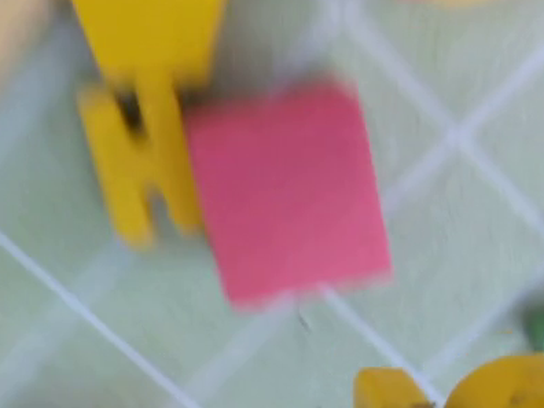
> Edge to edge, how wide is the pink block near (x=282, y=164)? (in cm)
about 3.6 cm
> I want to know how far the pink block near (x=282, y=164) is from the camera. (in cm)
about 17.1 cm
